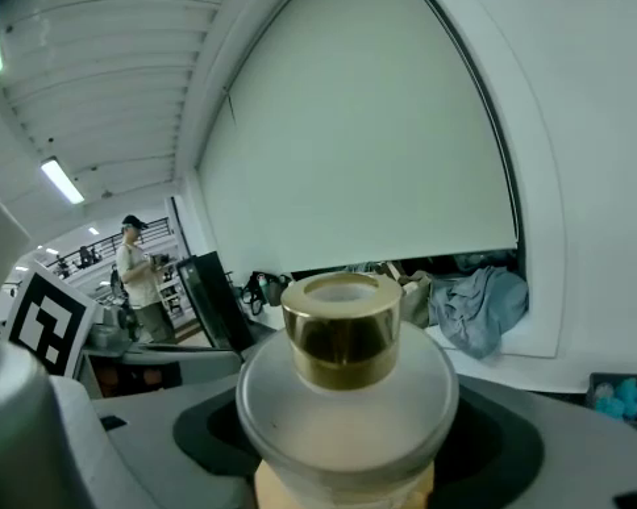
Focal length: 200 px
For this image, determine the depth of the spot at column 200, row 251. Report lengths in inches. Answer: 142.2 in
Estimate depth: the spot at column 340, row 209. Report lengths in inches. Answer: 43.5 in
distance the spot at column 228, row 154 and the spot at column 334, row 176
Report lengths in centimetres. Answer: 157.8 cm
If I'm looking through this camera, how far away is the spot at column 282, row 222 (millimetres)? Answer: 1580 mm
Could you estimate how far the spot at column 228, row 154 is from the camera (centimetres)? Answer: 202.1 cm
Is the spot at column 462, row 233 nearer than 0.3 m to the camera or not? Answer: no
